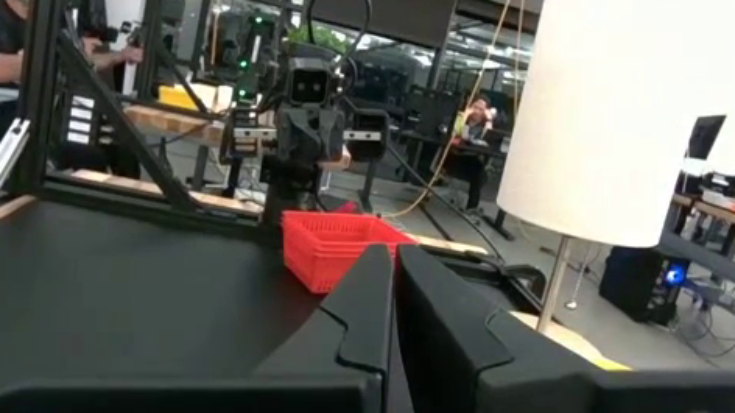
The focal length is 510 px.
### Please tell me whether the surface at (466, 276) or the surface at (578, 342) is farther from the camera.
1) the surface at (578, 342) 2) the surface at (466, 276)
2

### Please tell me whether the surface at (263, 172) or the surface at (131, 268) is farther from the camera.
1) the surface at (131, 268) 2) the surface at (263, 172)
2

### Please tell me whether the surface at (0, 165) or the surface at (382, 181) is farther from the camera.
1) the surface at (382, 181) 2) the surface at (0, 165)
1

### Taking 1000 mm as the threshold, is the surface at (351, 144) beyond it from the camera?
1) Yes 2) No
2

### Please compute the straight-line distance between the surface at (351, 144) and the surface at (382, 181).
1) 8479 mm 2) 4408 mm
2

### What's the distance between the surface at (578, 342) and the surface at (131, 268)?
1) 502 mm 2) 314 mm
1

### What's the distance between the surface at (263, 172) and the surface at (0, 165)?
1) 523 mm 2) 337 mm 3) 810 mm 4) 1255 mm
2

